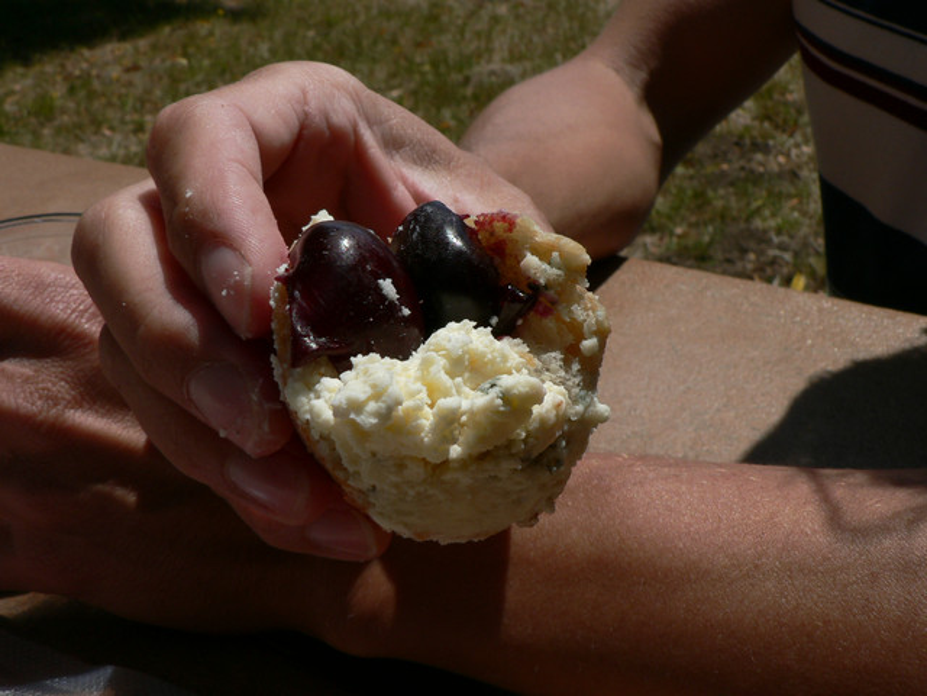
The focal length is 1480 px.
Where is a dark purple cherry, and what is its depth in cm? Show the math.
Position in the image: (349, 296)
Opposite edges: (303, 232), (397, 357)
Size in the image = sqrt((397 - 303)**2 + (357 - 232)**2) = 156 px
Physical size ~ 2.8 cm
Distance from the camera = focal length * physical size / size in the image = 1480 * 2.8 / 156 = 26.6 cm
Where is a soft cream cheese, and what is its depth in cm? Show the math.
Position in the image: (435, 402)
Opposite edges: (293, 405), (568, 396)
Size in the image = sqrt((568 - 293)**2 + (405 - 396)**2) = 275 px
Physical size ~ 4.7 cm
Distance from the camera = focal length * physical size / size in the image = 1480 * 4.7 / 275 = 25.3 cm
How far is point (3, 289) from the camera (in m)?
0.341
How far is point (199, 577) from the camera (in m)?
0.330
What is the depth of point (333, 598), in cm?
31.7
